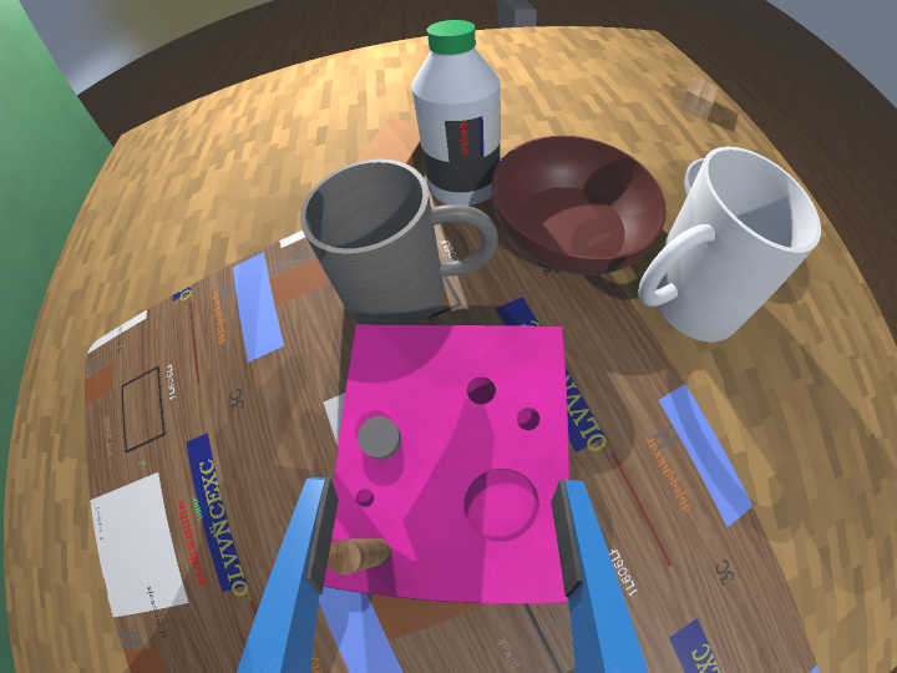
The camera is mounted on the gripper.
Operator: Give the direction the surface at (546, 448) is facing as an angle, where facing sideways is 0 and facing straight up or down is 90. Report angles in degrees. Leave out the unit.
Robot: 90
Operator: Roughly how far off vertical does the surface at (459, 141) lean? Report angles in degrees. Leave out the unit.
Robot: 0
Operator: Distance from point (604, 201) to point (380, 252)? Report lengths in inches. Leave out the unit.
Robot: 8
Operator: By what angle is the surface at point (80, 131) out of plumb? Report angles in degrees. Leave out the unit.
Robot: 0
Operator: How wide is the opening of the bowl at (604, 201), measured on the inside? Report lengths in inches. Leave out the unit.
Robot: 5
